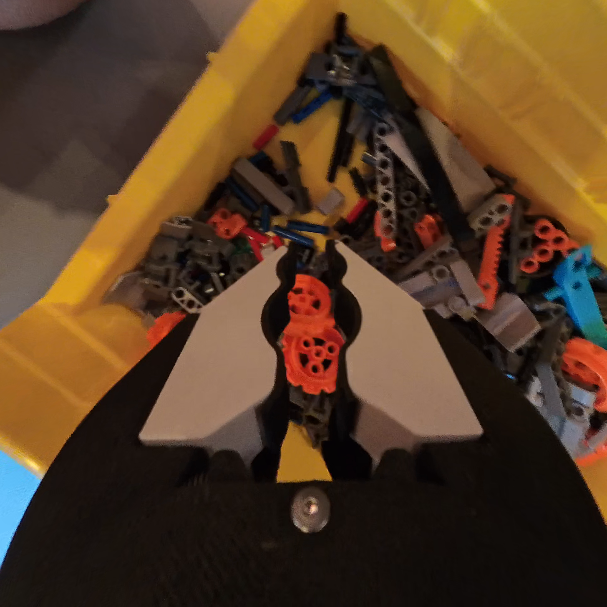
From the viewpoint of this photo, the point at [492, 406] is 7 cm away.
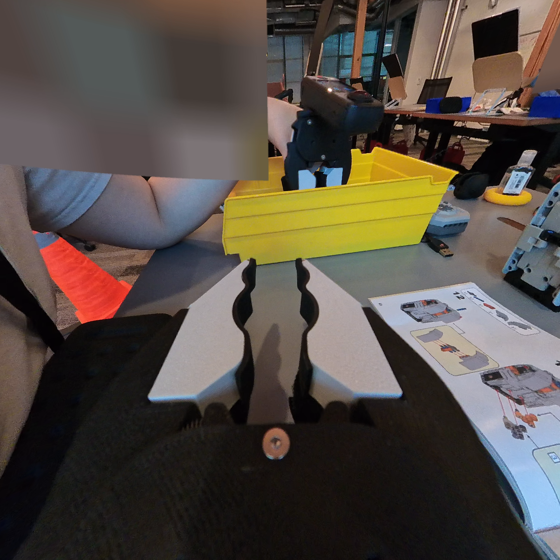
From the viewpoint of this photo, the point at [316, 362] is 7 cm away.
